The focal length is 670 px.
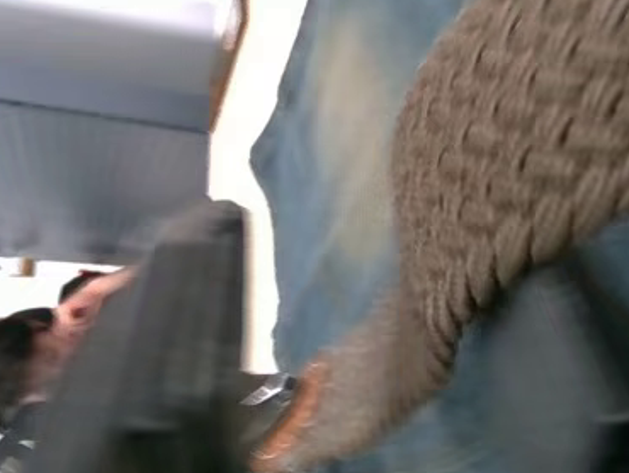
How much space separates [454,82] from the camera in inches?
2.88

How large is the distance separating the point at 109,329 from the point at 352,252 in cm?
28.8

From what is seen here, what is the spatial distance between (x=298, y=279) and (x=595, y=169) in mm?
378

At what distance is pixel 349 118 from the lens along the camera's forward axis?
0.368m

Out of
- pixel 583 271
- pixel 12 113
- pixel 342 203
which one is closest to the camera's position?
pixel 583 271

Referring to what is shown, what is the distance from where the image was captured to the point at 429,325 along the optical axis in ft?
0.271

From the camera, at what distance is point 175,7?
889mm

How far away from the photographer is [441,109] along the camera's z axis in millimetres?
75

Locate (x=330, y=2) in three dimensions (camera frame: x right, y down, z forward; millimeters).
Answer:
(9, -144, 401)

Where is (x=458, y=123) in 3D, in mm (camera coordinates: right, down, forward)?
(16, -13, 73)

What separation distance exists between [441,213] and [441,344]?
0.053ft

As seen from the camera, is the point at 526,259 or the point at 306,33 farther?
the point at 306,33

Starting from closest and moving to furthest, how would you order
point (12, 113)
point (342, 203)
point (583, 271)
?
point (583, 271)
point (342, 203)
point (12, 113)

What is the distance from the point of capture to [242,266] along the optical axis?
0.080 meters

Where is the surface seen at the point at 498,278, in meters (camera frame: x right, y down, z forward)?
(0.019, 0.004, 0.071)

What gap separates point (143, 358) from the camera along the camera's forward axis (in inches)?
2.53

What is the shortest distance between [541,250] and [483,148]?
0.040 ft

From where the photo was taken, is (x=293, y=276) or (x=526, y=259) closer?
(x=526, y=259)

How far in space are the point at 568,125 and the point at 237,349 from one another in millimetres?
40

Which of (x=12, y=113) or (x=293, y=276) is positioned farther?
(x=12, y=113)

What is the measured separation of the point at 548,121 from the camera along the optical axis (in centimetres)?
6.5

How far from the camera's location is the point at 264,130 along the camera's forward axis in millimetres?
522

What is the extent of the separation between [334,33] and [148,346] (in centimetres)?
35.7
